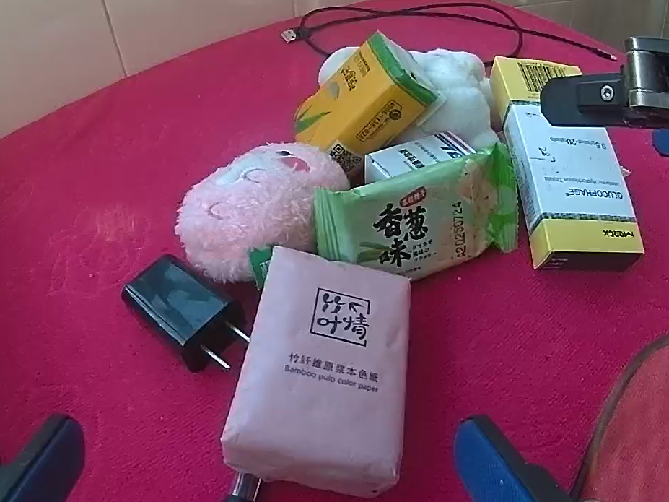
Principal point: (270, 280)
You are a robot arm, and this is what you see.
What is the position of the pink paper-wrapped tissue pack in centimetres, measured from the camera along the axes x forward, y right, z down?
(12.4, 1.5, 2.3)

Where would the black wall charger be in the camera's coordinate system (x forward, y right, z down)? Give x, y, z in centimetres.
(16.2, -3.1, 1.0)

